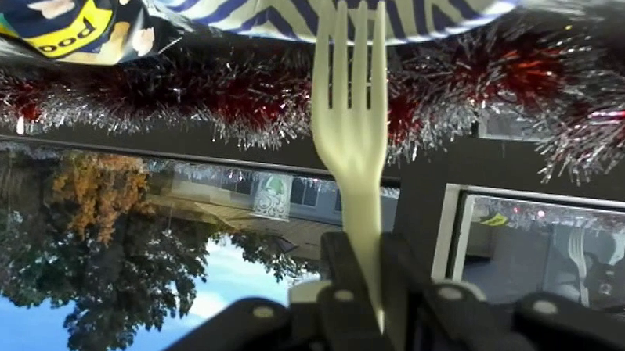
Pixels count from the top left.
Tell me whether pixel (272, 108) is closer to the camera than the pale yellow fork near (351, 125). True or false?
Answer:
false
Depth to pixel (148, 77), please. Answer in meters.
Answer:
Pixel (148, 77) sits about 0.482 meters away.
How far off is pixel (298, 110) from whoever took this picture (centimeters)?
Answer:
I'd say 41.6 centimeters.
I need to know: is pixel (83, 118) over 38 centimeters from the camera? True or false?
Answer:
true
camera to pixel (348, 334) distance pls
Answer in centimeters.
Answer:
The depth is 10.4 centimeters.
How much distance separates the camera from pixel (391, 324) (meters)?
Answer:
Maybe 0.149 meters.
